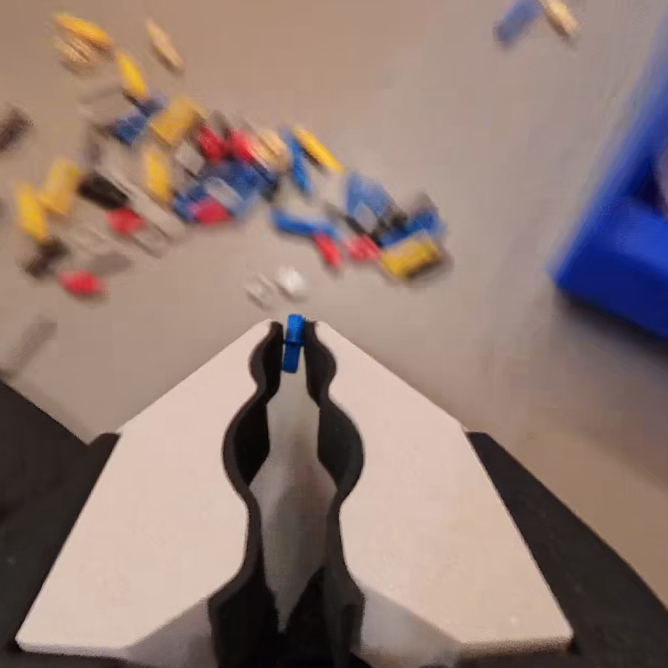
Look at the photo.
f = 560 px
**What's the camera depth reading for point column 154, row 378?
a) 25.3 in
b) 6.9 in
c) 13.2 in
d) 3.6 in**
b) 6.9 in

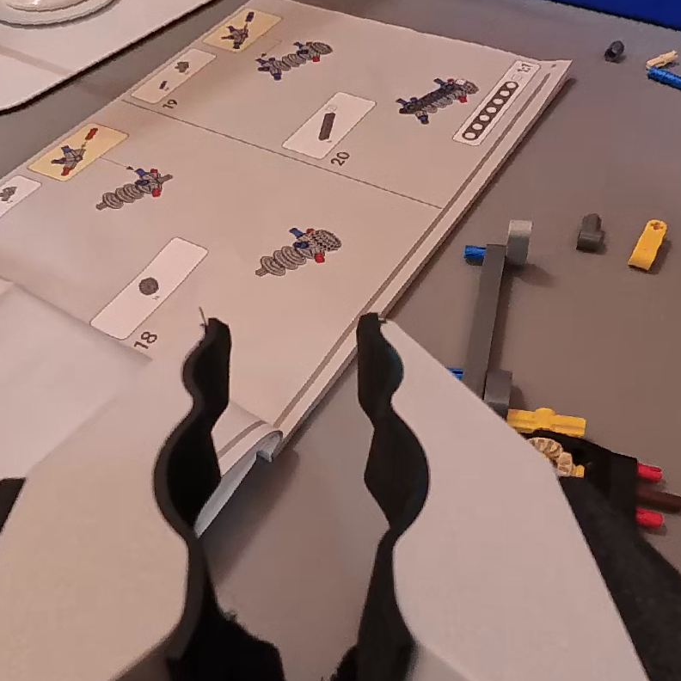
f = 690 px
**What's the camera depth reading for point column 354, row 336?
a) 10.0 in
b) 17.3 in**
a) 10.0 in

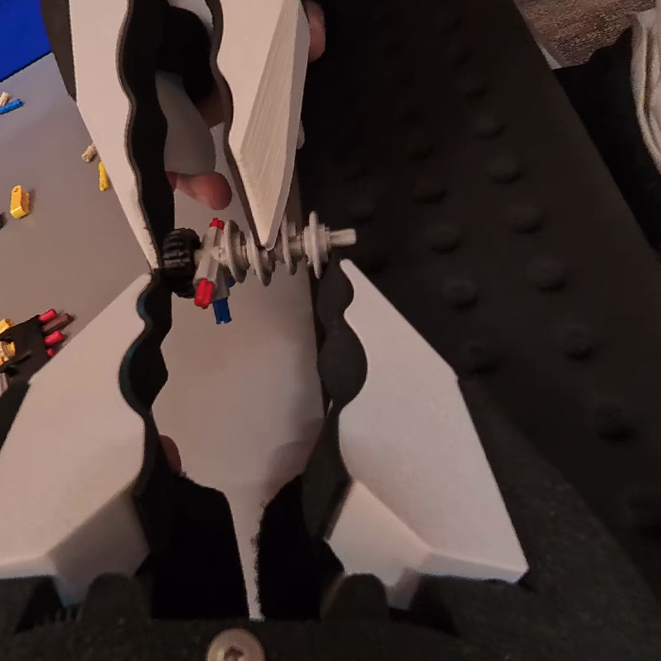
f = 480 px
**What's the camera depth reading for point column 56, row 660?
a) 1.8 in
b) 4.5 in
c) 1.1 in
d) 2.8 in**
a) 1.8 in

